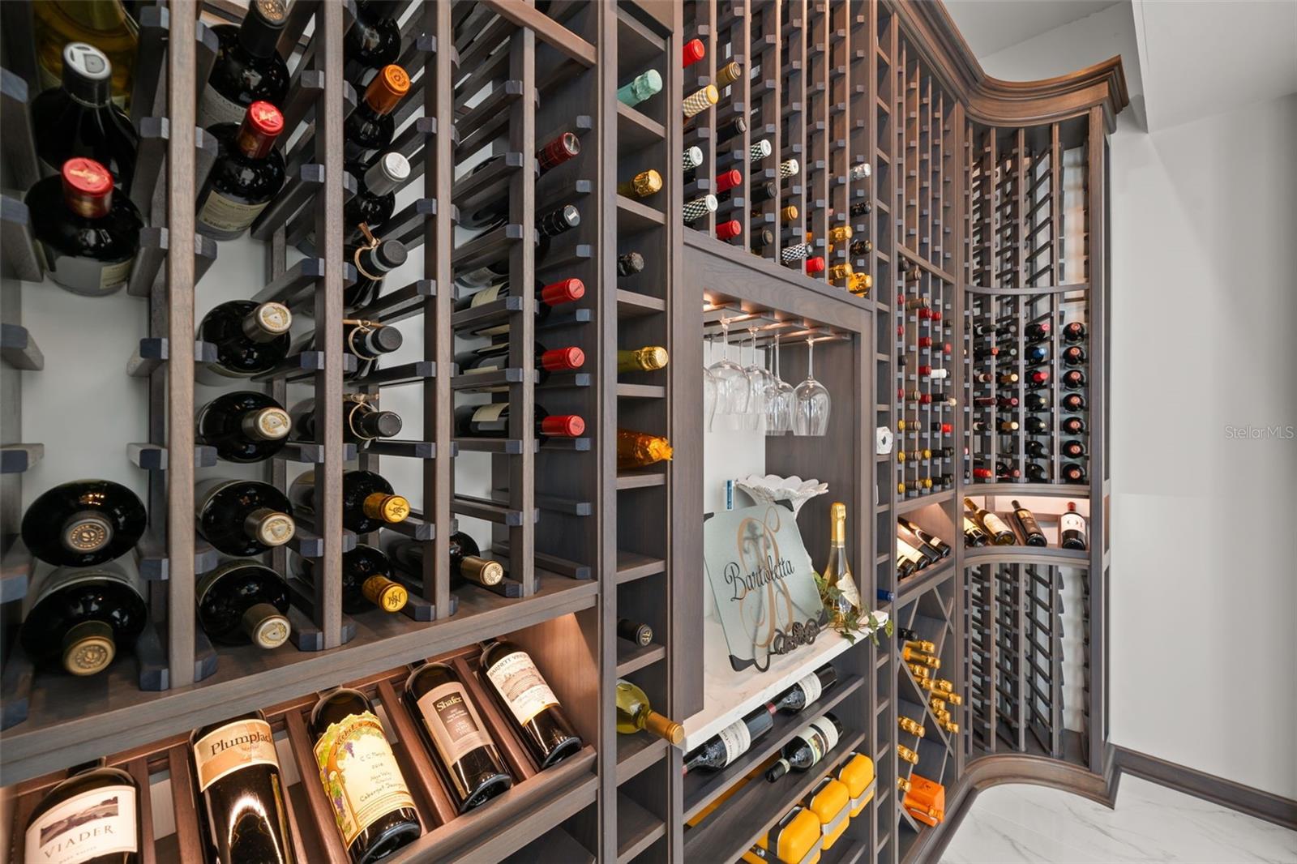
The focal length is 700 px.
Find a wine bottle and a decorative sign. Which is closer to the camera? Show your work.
Wine bottle: pixel (361, 777), depth ≈ 71.7 cm
Decorative sign: pixel (762, 583), depth ≈ 131.4 cm
Depths: 71.7 < 131.4
Closer to the camera: wine bottle
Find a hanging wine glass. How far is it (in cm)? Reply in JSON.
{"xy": [730, 384], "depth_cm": 126.4}
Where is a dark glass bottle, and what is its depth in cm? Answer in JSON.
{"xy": [455, 736], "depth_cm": 80.5}
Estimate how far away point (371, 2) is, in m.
0.750
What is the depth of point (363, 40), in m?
0.742
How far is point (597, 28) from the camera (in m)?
0.935
